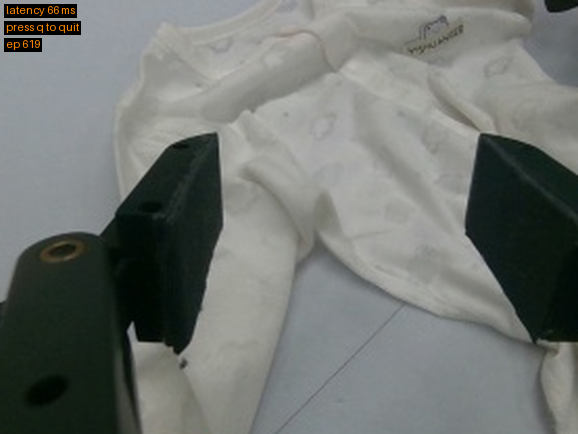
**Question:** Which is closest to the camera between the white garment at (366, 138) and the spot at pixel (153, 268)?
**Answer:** It's the spot at pixel (153, 268).

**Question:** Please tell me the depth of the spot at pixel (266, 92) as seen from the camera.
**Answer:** Estimated at 25.4 centimetres.

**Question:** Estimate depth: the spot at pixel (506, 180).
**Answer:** That's 9.5 centimetres.

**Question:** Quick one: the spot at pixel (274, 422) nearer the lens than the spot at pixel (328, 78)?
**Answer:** yes

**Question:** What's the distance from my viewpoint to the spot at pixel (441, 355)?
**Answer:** It's roughly 18.5 centimetres from the lens.

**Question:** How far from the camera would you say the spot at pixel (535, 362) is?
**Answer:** The spot at pixel (535, 362) sits about 18.7 centimetres away.

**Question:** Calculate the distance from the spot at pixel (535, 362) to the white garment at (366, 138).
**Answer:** 13.1 centimetres or so.

